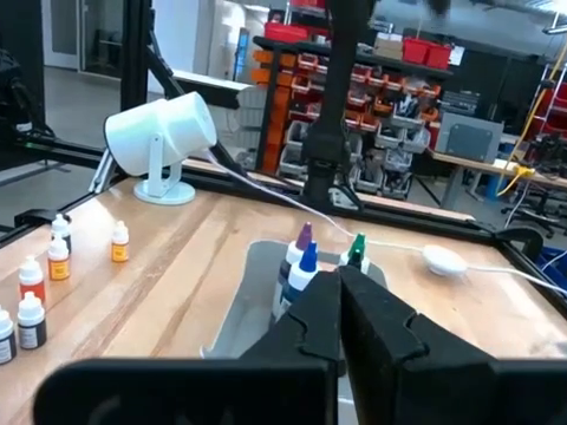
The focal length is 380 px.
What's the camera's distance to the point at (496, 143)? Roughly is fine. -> It's roughly 7 feet from the lens.
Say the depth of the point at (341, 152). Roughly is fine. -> Depth: 2 feet.
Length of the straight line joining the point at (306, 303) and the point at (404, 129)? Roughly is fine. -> Just about 7 feet.
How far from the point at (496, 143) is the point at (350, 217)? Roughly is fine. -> Just about 6 feet.
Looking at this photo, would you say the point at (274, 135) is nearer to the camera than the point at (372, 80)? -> no
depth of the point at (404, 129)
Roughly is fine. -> The depth is 7 feet.
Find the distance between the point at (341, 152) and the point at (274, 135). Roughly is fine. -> It's about 6 feet.
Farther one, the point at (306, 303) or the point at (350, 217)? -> I'd go with the point at (350, 217).
